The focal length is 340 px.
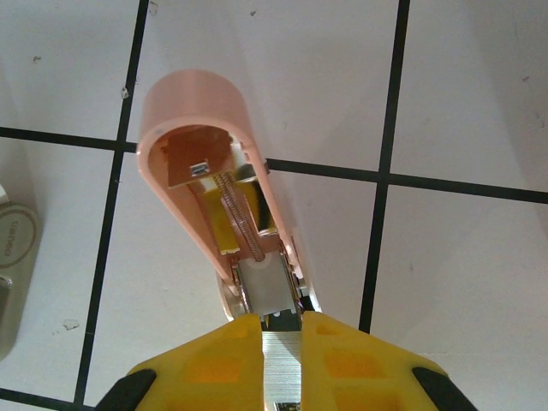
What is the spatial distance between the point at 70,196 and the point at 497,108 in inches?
6.35

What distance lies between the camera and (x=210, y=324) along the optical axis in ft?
0.40

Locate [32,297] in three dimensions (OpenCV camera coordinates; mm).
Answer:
(-93, 34, 130)

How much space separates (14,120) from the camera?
0.14 metres

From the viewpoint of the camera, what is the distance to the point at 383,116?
121 mm

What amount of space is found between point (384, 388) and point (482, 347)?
0.258ft

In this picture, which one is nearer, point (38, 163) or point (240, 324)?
point (240, 324)

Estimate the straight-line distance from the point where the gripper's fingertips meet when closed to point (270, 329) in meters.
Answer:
0.01

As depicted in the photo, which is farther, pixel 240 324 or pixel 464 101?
pixel 464 101

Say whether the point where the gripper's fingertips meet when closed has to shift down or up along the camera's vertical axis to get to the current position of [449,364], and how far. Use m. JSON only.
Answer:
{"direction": "down", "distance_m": 0.019}

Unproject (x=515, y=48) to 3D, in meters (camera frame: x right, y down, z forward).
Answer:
(0.085, -0.057, 0.118)

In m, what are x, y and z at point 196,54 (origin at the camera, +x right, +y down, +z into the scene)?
(-0.030, -0.060, 0.130)

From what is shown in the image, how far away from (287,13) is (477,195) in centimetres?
9.6

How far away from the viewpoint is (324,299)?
0.392 feet

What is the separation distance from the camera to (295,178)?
0.12m

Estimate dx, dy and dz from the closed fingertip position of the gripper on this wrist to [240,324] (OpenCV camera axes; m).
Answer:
(-0.010, -0.006, -0.010)

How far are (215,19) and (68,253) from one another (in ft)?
0.35

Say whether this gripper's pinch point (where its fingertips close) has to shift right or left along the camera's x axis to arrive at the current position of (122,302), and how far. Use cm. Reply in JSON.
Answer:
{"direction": "left", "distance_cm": 5.9}

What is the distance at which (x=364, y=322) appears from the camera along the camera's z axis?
0.12 metres

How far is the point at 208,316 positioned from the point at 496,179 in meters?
0.11

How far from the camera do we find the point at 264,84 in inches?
4.98

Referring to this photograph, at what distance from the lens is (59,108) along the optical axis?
134 millimetres

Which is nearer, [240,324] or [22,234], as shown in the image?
[240,324]

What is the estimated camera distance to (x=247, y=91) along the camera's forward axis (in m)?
0.13

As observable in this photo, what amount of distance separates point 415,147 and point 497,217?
3.7 centimetres
